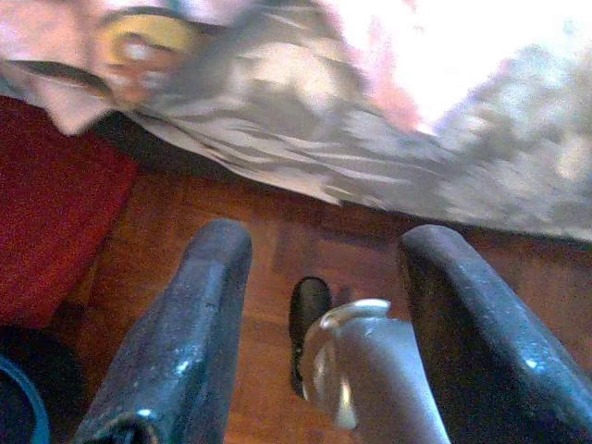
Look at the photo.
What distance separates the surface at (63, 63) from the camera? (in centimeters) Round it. 23
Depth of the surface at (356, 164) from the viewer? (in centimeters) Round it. 35
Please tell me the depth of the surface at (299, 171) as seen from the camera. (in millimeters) 403
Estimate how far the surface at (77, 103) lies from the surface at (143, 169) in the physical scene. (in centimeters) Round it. 45
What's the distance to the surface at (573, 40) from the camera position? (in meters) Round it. 0.23
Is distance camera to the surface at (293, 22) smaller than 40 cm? Yes.
